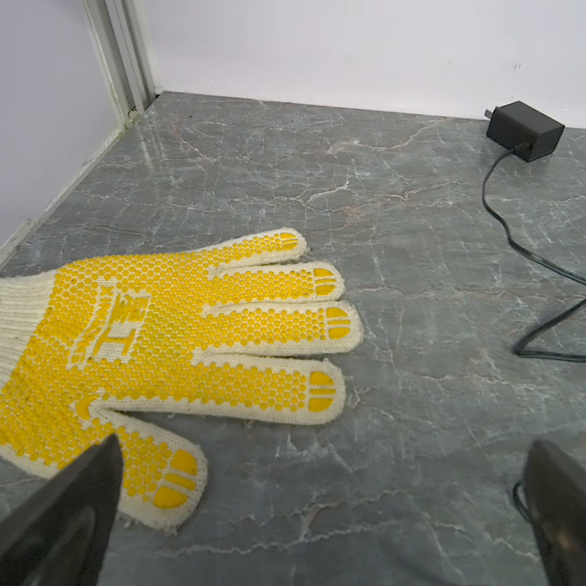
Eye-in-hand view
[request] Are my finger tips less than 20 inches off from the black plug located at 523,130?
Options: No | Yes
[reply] Yes
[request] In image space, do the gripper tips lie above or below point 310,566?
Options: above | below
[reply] above
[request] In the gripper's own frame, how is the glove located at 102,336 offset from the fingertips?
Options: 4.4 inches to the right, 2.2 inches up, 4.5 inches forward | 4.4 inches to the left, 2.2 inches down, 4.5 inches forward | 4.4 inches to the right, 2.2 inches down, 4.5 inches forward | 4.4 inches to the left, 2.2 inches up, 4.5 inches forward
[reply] 4.4 inches to the left, 2.2 inches down, 4.5 inches forward
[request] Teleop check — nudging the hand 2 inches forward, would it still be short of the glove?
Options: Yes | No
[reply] Yes
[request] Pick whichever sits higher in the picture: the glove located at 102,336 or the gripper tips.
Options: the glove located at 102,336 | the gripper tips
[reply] the glove located at 102,336
